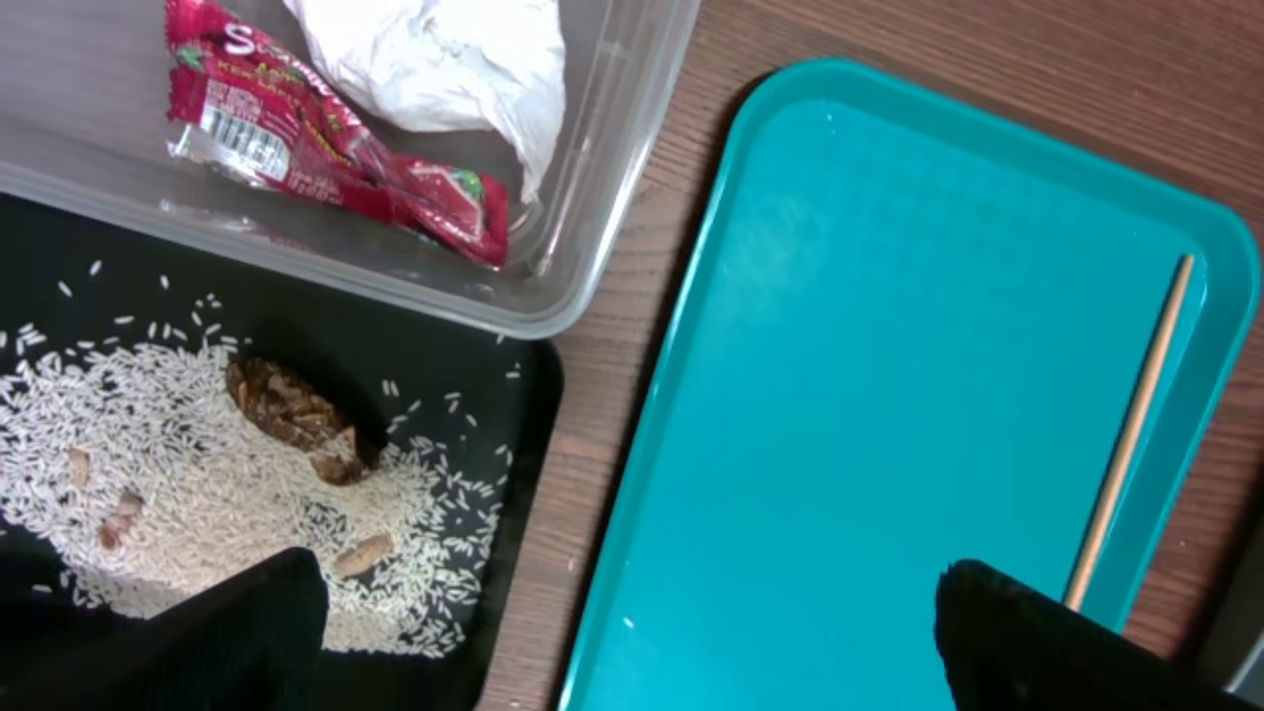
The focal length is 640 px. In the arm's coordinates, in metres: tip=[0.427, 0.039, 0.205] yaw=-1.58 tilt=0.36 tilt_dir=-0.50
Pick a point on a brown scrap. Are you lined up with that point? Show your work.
Brown scrap: at (352, 563)
Going straight down, the gripper lands at: (554, 368)
Offset right in the picture: about -0.093 m
Offset up in the picture: about -0.091 m
Picture right, in the arm's axes = (cos(yaw), sin(yaw)) = (cos(-1.58), sin(-1.58)) = (-0.009, -1.000)
Picture up, in the arm's axes = (-sin(yaw), cos(yaw)) = (1.000, -0.009)
Move = offset right * picture right + offset up * picture up = -0.093 * (-0.009, -1.000) + (-0.091) * (1.000, -0.009) = (-0.090, 0.094) m
Goal = tip + move = (0.427, 0.039) + (-0.090, 0.094) = (0.337, 0.133) m
Distance to move = sqrt((-0.090)^2 + 0.094^2) = 0.130 m
Lined up (within 0.02 m)? 0.130 >= 0.02, so no
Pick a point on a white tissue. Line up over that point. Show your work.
White tissue: at (449, 66)
Going straight down, the gripper lands at: (554, 368)
Offset right in the picture: about -0.041 m
Offset up in the picture: about 0.121 m
Picture right, in the arm's axes = (cos(yaw), sin(yaw)) = (cos(-1.58), sin(-1.58)) = (-0.009, -1.000)
Picture up, in the arm's axes = (-sin(yaw), cos(yaw)) = (1.000, -0.009)
Move = offset right * picture right + offset up * picture up = -0.041 * (-0.009, -1.000) + 0.121 * (1.000, -0.009) = (0.121, 0.040) m
Goal = tip + move = (0.427, 0.039) + (0.121, 0.040) = (0.548, 0.079) m
Distance to move = sqrt(0.121^2 + 0.040^2) = 0.127 m
Already lined up (within 0.02 m)? 0.127 >= 0.02, so no
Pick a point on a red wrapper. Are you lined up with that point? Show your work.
Red wrapper: at (283, 137)
Going straight down, the gripper lands at: (554, 368)
Offset right in the picture: about -0.104 m
Offset up in the picture: about 0.094 m
Picture right, in the arm's axes = (cos(yaw), sin(yaw)) = (cos(-1.58), sin(-1.58)) = (-0.009, -1.000)
Picture up, in the arm's axes = (-sin(yaw), cos(yaw)) = (1.000, -0.009)
Move = offset right * picture right + offset up * picture up = -0.104 * (-0.009, -1.000) + 0.094 * (1.000, -0.009) = (0.095, 0.103) m
Goal = tip + move = (0.427, 0.039) + (0.095, 0.103) = (0.522, 0.142) m
Distance to move = sqrt(0.095^2 + 0.103^2) = 0.140 m
Lined up (within 0.02 m)? 0.140 >= 0.02, so no
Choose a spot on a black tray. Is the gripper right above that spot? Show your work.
Black tray: at (352, 342)
Going straight down, the gripper lands at: (554, 368)
Offset right in the picture: about -0.088 m
Offset up in the picture: about 0.012 m
Picture right, in the arm's axes = (cos(yaw), sin(yaw)) = (cos(-1.58), sin(-1.58)) = (-0.009, -1.000)
Picture up, in the arm's axes = (-sin(yaw), cos(yaw)) = (1.000, -0.009)
Move = offset right * picture right + offset up * picture up = -0.088 * (-0.009, -1.000) + 0.012 * (1.000, -0.009) = (0.013, 0.088) m
Goal = tip + move = (0.427, 0.039) + (0.013, 0.088) = (0.440, 0.127) m
Distance to move = sqrt(0.013^2 + 0.088^2) = 0.089 m
Lined up (within 0.02 m)? 0.089 >= 0.02, so no
